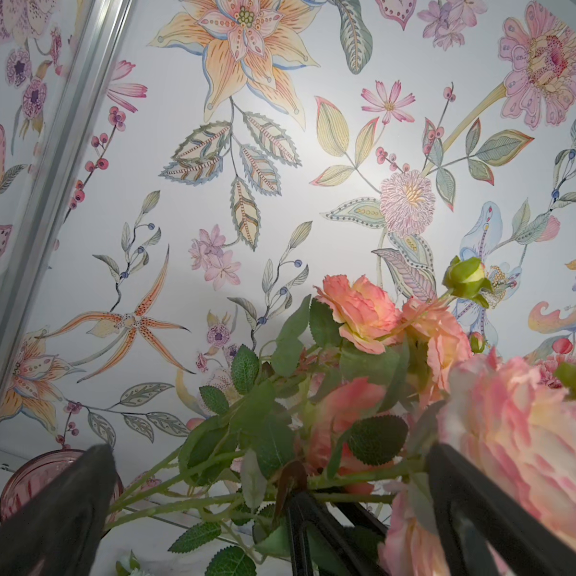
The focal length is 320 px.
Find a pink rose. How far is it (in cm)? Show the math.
Location: (364, 308)
Opposite edges: (323, 281), (388, 334)
Size in pixels = √((388 − 323)² + (334 − 281)²) = 84 px
Actual size ≈ 5.8 cm
Distance from the camera = focal length × actual size / size in pixels = 320 × 5.8 / 84 = 22.1 cm
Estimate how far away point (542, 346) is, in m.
0.586
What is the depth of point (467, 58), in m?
0.470
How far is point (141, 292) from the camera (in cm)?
50.2
